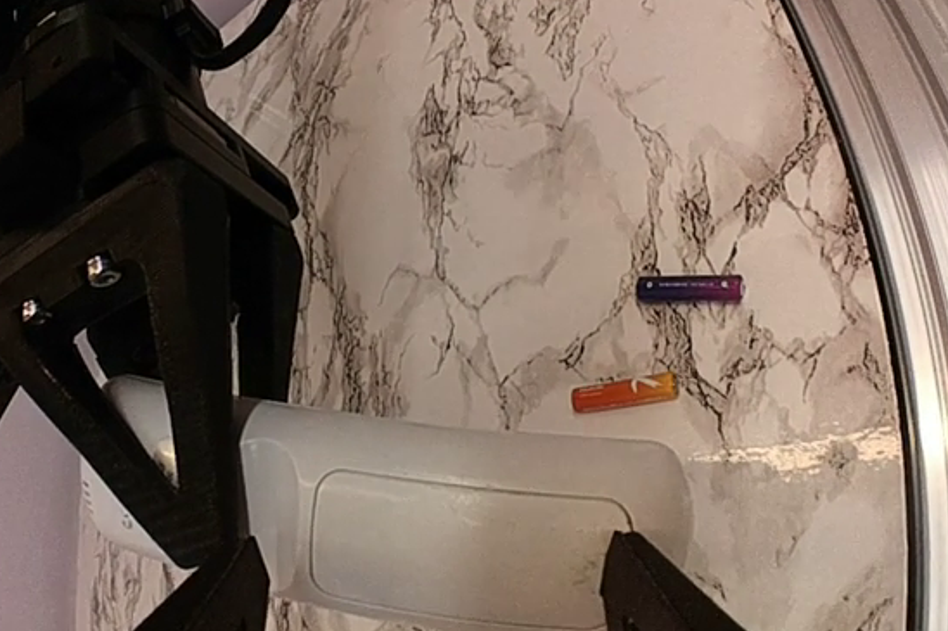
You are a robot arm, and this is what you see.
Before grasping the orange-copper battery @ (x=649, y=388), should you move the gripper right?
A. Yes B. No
A.

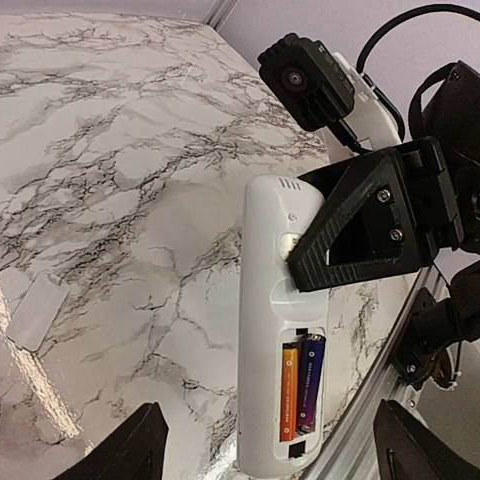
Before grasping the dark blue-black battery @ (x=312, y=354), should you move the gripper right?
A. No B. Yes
B.

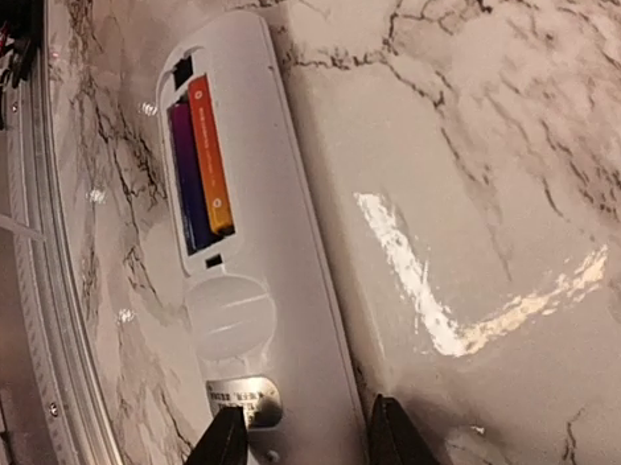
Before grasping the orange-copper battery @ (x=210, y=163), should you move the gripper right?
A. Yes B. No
B.

